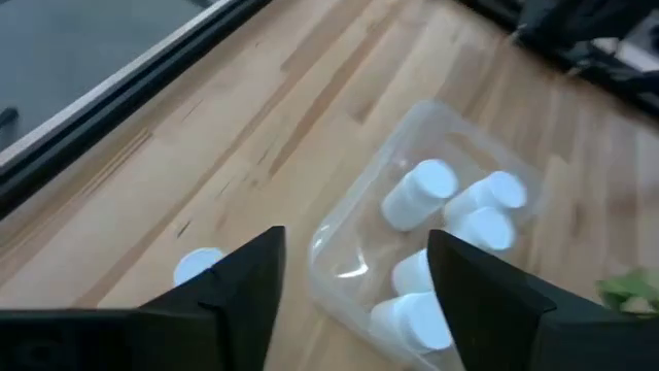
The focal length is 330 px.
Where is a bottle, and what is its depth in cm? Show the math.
Location: (419, 194)
Endpoints: (403, 179), (435, 211)
Size in the image = sqrt((435 - 403)**2 + (211 - 179)**2) = 45 px
Actual size ~ 3.7 cm
Depth = focal length * actual size / size in the image = 330 * 3.7 / 45 = 27.1 cm
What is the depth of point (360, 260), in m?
0.301
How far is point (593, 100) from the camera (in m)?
0.516
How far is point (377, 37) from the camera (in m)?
0.448
